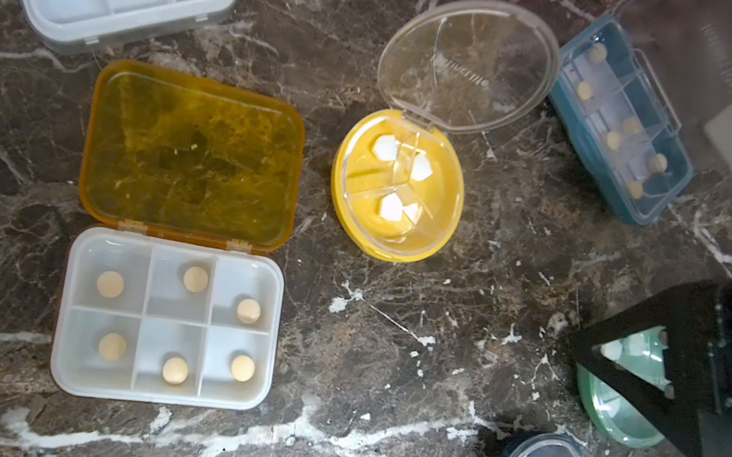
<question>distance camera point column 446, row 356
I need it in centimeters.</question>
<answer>approx. 24.4 cm</answer>
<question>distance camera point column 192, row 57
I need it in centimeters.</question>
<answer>approx. 19.9 cm</answer>
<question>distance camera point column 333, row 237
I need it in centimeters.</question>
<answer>approx. 22.3 cm</answer>
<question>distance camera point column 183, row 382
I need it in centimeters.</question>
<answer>approx. 17.0 cm</answer>
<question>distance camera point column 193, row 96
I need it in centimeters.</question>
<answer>approx. 19.6 cm</answer>
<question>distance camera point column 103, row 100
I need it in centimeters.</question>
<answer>approx. 17.4 cm</answer>
